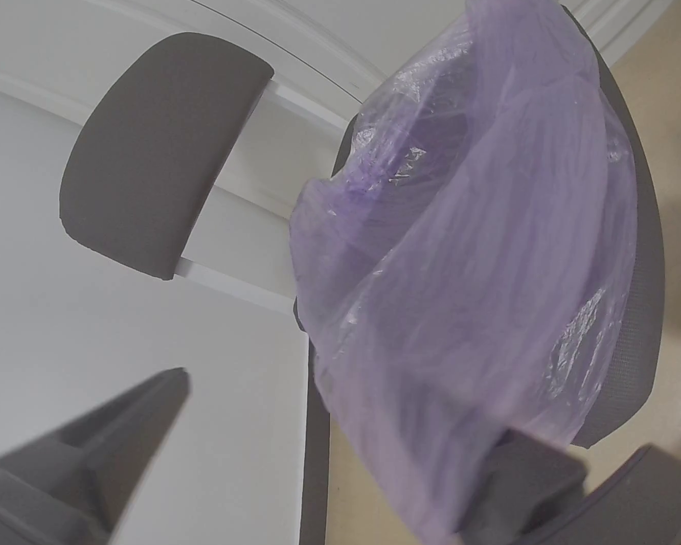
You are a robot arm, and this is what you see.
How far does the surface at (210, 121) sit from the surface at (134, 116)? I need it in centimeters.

10.7cm.

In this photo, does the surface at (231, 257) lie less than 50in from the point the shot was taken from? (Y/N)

Y.

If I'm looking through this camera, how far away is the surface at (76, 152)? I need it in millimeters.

208mm.

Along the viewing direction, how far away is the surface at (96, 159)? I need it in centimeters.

22.1cm.

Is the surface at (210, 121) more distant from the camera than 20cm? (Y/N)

Y.

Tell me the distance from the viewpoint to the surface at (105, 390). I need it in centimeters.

43.6cm.

